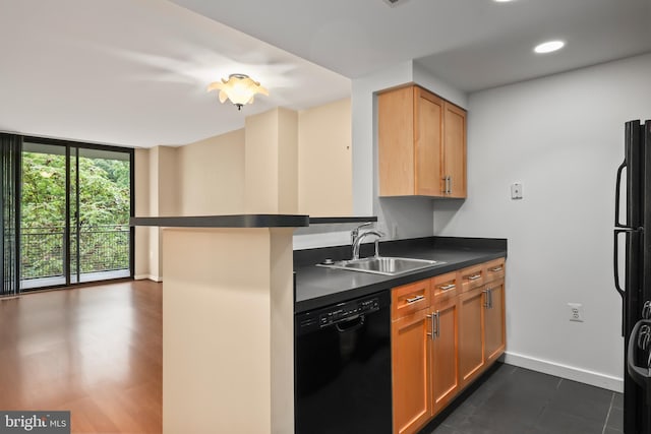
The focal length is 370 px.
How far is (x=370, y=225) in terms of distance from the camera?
2.73 meters

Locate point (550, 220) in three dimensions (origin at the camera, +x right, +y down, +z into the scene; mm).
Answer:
(1697, 23, 2793)

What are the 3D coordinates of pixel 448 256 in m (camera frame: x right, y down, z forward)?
(0.89, 0.29, 2.68)

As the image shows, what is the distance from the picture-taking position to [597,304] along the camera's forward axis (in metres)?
2.62

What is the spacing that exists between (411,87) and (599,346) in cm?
224

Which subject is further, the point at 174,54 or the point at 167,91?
the point at 167,91

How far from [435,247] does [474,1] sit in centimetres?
204

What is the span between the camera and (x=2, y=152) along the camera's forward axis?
5.40m

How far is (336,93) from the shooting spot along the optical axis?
3.93 metres

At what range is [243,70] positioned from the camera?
3.35m

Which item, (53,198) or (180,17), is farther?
(53,198)

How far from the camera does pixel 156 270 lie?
6719mm

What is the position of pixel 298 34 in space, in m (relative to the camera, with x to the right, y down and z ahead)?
(-0.16, -1.08, 2.19)

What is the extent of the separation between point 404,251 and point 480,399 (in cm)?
114

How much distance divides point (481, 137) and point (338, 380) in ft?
8.16

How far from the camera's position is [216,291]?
1.36 m

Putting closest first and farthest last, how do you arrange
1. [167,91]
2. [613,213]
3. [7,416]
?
[7,416], [613,213], [167,91]

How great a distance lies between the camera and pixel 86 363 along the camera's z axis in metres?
2.95

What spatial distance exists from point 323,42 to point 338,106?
1900 millimetres

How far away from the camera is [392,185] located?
270 centimetres

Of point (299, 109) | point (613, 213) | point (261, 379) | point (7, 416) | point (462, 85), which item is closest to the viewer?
point (261, 379)

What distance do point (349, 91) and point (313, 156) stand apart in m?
0.88

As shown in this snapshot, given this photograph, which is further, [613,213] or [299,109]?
[299,109]
